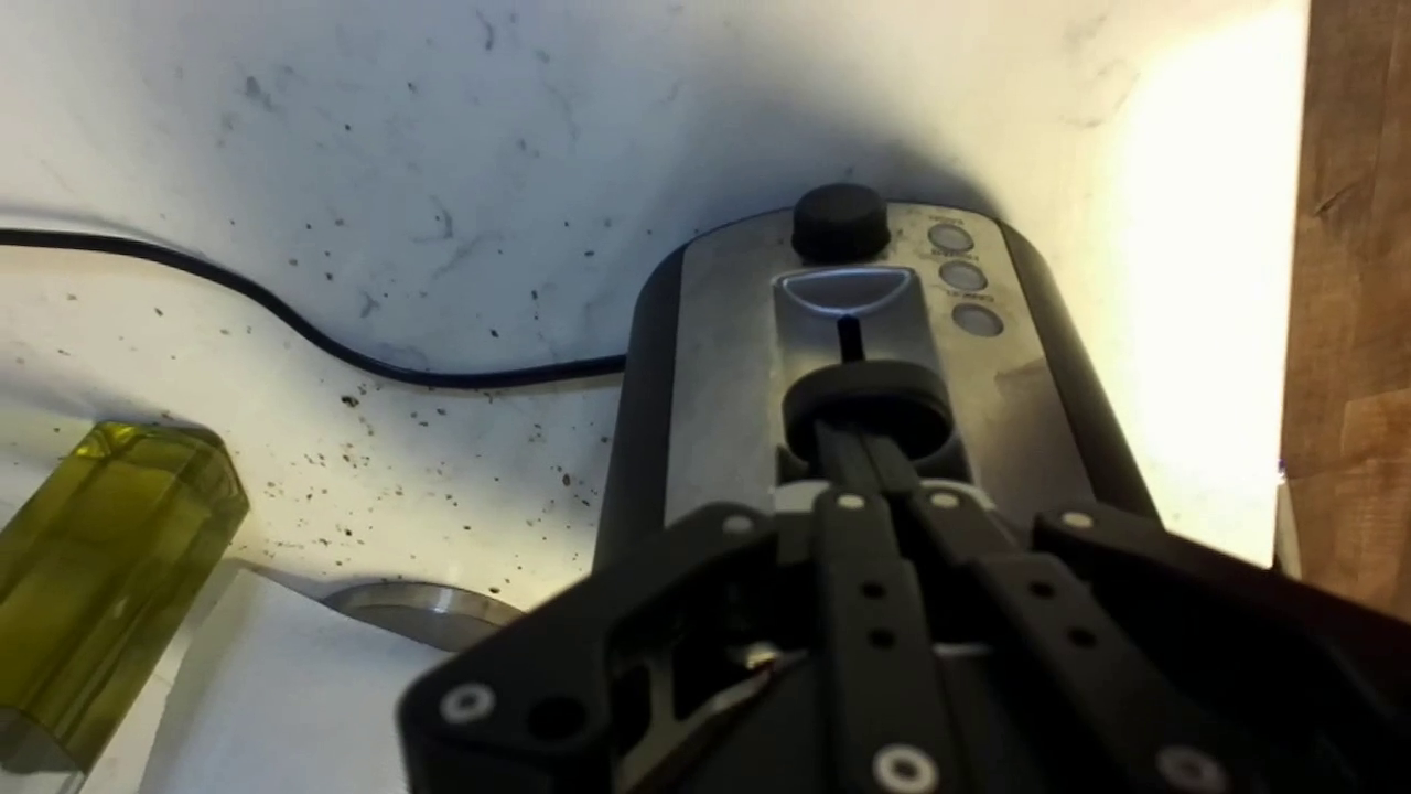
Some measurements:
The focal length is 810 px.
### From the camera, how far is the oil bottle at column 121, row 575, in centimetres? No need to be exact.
The depth is 32 centimetres.

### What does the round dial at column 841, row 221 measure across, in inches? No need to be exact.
1 inch or so.

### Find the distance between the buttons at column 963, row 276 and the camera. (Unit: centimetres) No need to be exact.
The camera is 23 centimetres from the buttons at column 963, row 276.

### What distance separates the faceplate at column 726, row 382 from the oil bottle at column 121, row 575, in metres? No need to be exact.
Straight line: 0.27 metres.

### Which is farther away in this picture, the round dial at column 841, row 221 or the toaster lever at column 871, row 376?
The round dial, it's more distant.

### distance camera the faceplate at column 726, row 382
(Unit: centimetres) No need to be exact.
About 21 centimetres.

